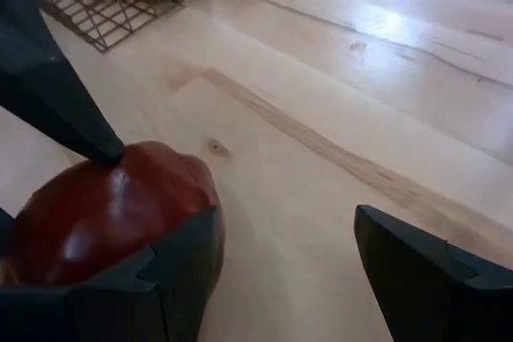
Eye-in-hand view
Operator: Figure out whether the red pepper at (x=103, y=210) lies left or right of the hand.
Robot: From what I can see, left.
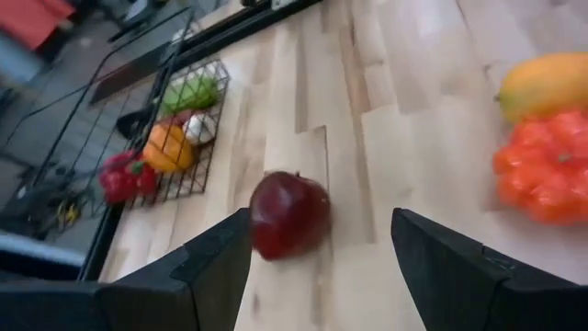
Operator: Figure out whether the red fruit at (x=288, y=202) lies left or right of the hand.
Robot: From what I can see, left.
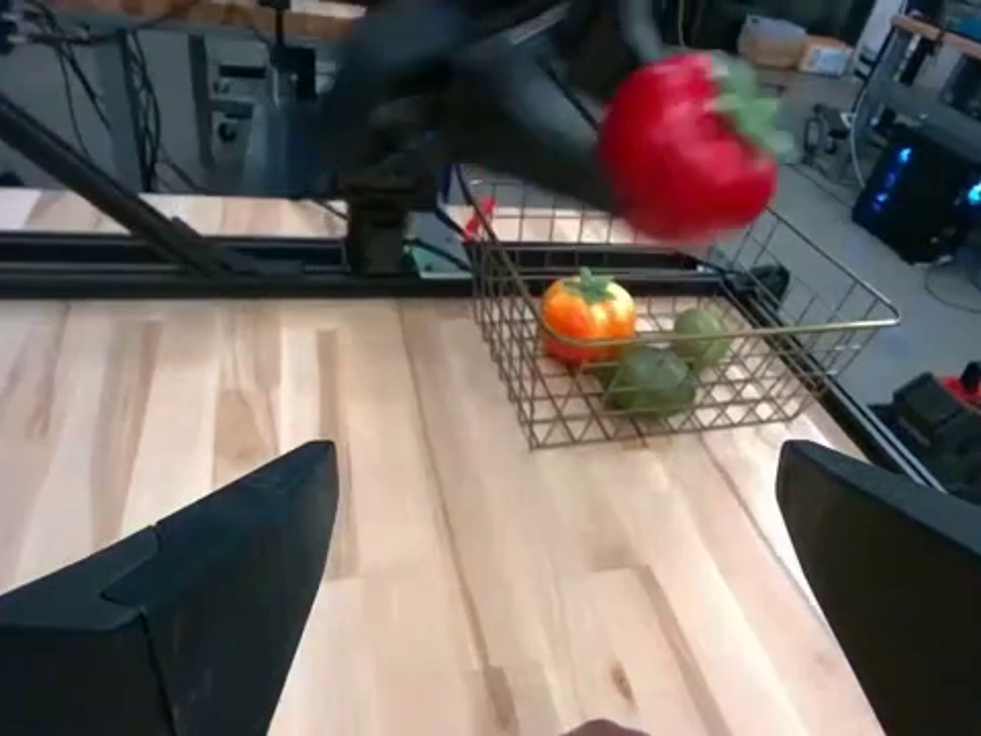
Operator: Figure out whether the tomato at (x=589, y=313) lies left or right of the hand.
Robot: From what I can see, right.
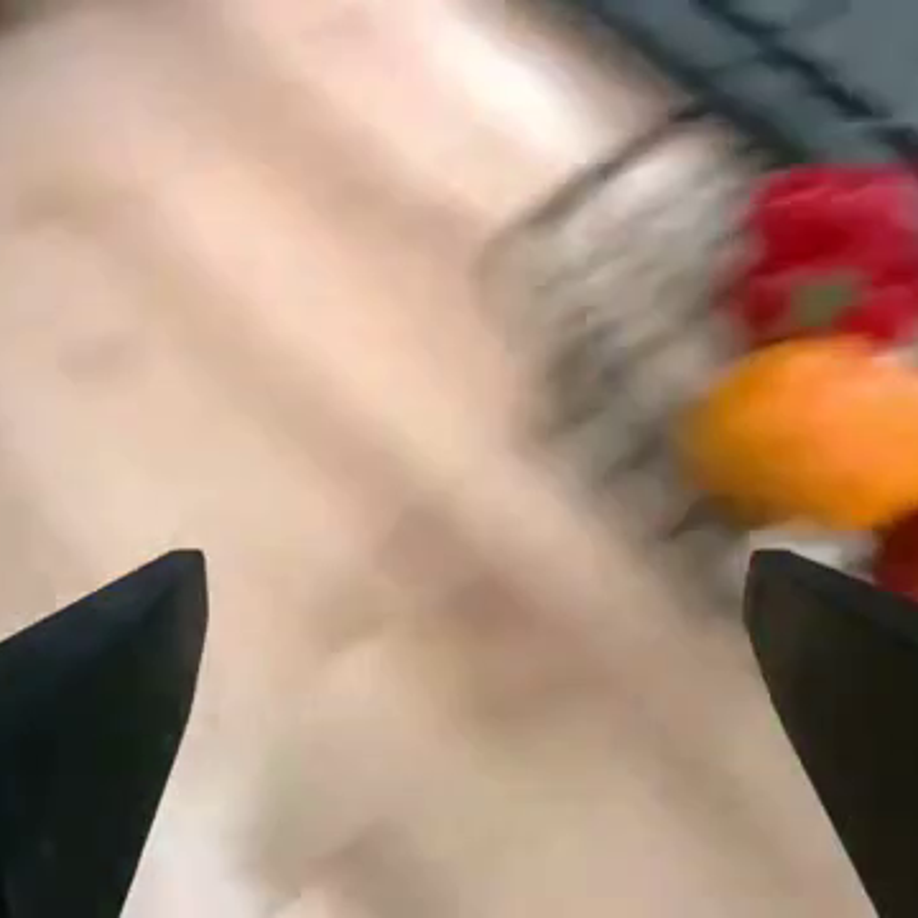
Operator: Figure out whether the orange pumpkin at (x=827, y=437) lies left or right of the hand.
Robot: From what I can see, right.
